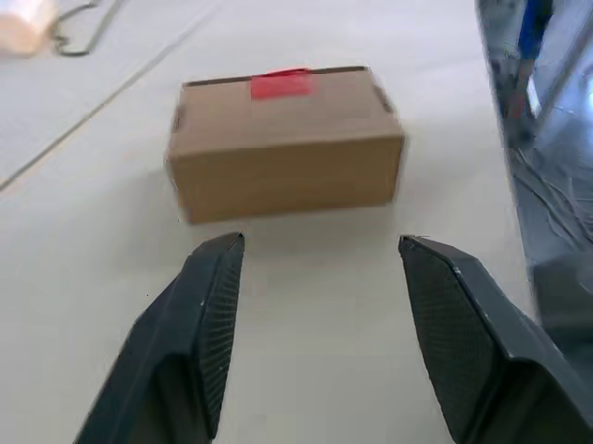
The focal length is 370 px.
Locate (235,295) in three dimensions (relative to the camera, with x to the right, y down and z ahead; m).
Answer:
(-0.015, 0.018, 0.091)

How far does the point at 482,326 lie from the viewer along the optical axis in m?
0.061

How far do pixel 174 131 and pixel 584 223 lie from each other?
1.230 m

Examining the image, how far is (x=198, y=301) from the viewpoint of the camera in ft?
0.213

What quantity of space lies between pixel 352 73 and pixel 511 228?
15.9 centimetres

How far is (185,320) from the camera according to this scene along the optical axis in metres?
0.061

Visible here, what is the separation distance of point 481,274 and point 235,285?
55 mm

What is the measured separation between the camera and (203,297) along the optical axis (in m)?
0.066

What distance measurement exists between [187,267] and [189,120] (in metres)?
0.189

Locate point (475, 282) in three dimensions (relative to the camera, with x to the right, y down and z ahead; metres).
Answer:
(0.034, 0.011, 0.068)

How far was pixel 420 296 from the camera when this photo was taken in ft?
0.297

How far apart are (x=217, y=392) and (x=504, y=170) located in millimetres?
280

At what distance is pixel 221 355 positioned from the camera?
0.239 feet

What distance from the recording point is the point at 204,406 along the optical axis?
0.209 feet

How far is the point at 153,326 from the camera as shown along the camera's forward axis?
6.2 centimetres

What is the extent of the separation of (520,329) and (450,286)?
1.5 centimetres

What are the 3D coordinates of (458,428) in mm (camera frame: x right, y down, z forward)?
(31, 39, 68)

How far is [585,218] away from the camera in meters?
1.056
